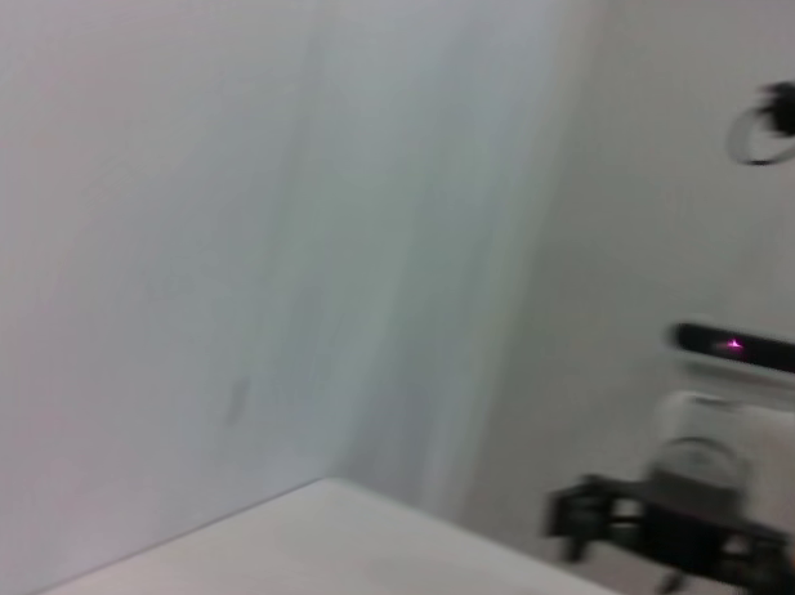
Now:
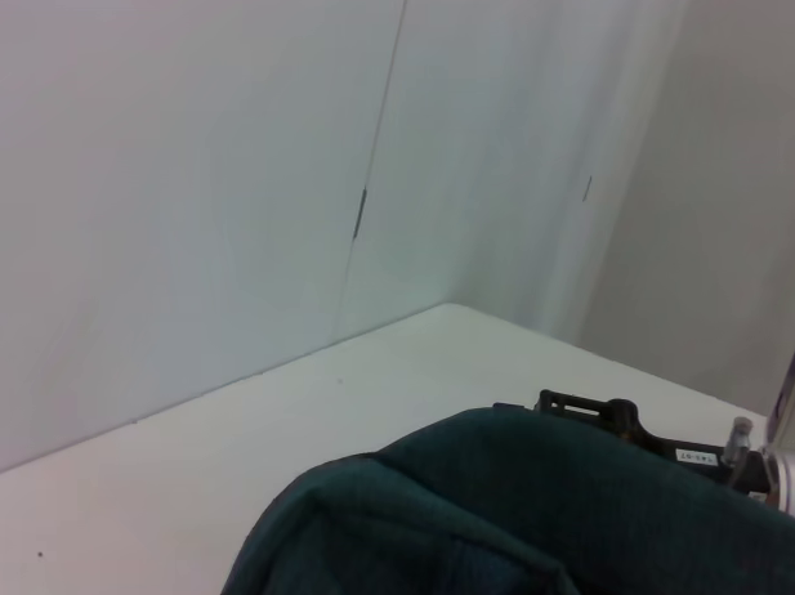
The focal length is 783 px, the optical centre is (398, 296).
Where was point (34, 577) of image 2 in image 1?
out of view
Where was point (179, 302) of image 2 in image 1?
[21, 514]
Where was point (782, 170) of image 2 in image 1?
[616, 352]
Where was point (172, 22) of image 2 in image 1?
[33, 266]
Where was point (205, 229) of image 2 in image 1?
[53, 443]
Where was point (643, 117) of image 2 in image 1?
[493, 303]
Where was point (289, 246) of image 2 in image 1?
[139, 450]
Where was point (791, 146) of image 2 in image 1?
[622, 330]
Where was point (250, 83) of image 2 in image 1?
[106, 308]
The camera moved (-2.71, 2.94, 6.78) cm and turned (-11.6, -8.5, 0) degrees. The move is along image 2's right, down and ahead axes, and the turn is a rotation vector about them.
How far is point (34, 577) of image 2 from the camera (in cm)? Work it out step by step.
Match in image 1: out of view, so can't triangulate
Depth ≈ 37.0 cm
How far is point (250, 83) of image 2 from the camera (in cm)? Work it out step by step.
Match in image 1: (106, 308)
Lens distortion: small
Without the rotation = (106, 308) rotated by (11.6, 8.5, 0) degrees = (229, 150)
Parallax in y = 150 − 83 = 67 px
Pixels from centre = 150 − 296 = -146 px
Depth = (focal length × move down − pixels from centre × move ahead) / parallax = (783 × 2.94 − (-146) × 6.78) / 67 = (2302.02 − (-989.88)) / 67 = 3291.9 / 67 = 49.1 cm
